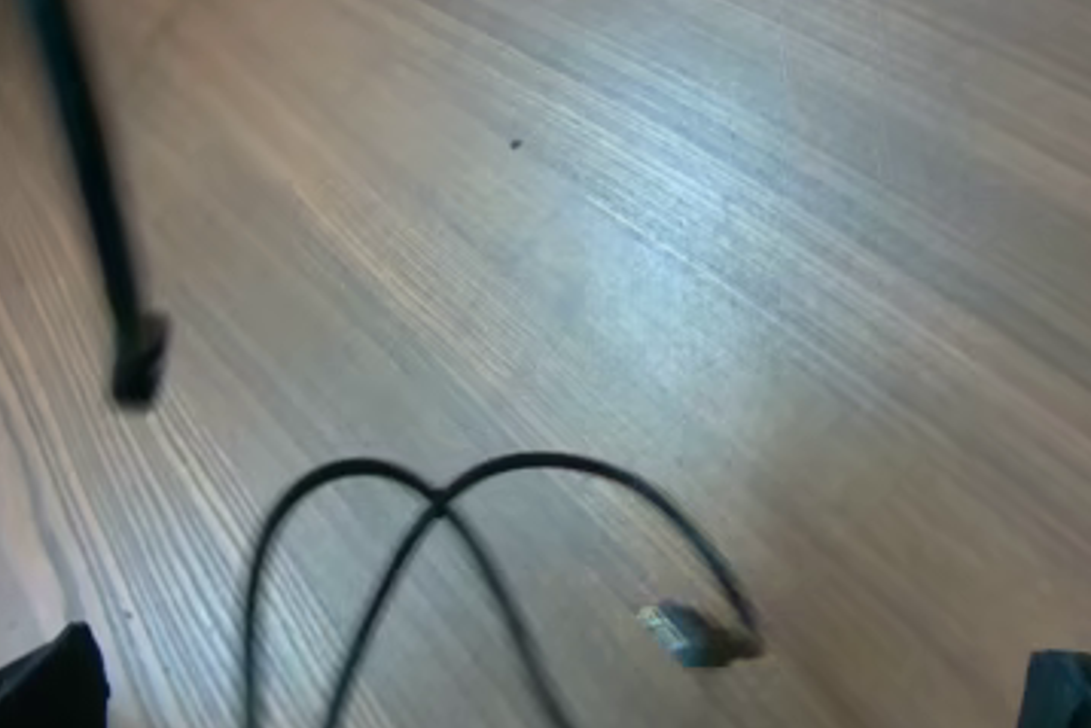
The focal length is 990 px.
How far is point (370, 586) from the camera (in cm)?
44.6
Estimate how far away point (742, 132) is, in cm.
42.9
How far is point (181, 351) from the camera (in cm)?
55.6
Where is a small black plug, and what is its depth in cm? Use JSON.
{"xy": [696, 641], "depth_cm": 37.0}
